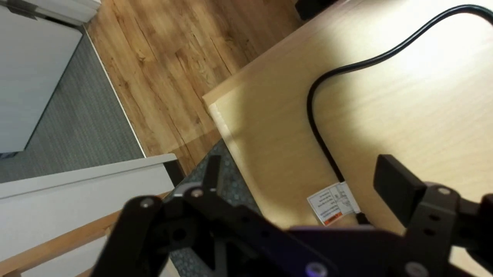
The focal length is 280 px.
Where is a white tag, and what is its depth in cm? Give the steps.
Location: (332, 202)
Endpoints: (315, 213), (352, 195)
Span in pixels = √((352 − 315)² + (213 − 195)²) = 41 px
True span ≈ 5.9 cm
Distance = focal length × true span ÷ span in pixels = 280 × 5.9 ÷ 41 = 40.3 cm
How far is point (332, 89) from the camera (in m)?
0.397
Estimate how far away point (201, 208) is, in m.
0.106
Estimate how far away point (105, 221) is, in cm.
83.4
